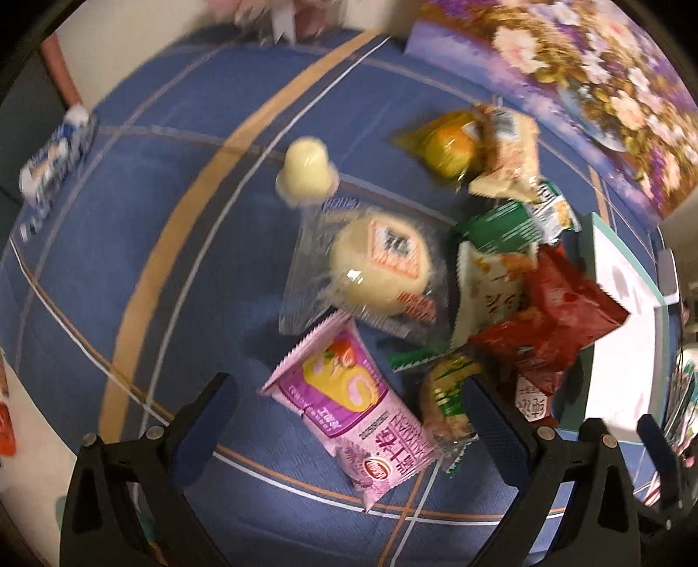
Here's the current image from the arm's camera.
(1) From the camera's point of view, is the point at (x=195, y=279) or the point at (x=486, y=387) farther away?
Solution: The point at (x=195, y=279)
(2) How far back is the point at (x=254, y=172) relative to the point at (x=419, y=346), as seen by the camera?
Solution: Approximately 3.2 centimetres
(3) dist the point at (x=195, y=279) to the point at (x=367, y=505)?
Solution: Approximately 17.8 centimetres
(4) Along the viewing direction, how far away is the point at (x=394, y=234)?
Solution: Approximately 13.0 centimetres
(5) How much distance lies between the point at (x=254, y=172) and the point at (x=394, y=234), point to point?
Solution: Approximately 13.1 centimetres
(6) Between the point at (x=447, y=147) and the point at (x=367, y=505), what's closest to the camera?
Solution: The point at (x=367, y=505)
(7) In the actual world, the point at (x=447, y=147) is how far from the point at (x=419, y=346)?
Solution: Approximately 15.0 centimetres
